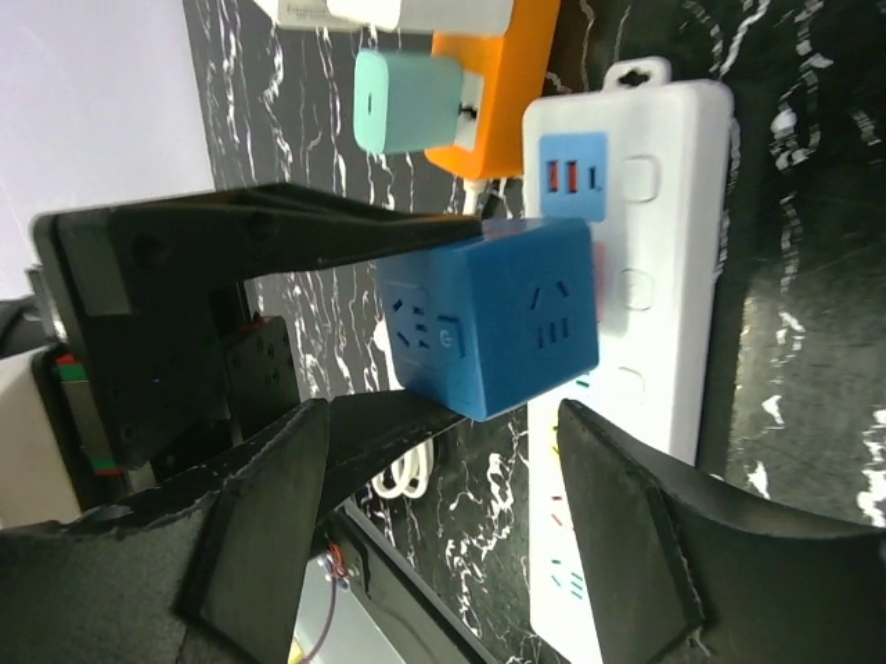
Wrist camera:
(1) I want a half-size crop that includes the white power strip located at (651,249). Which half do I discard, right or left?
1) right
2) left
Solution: 2)
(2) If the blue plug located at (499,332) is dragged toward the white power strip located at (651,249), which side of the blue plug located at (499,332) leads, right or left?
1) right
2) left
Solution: 1)
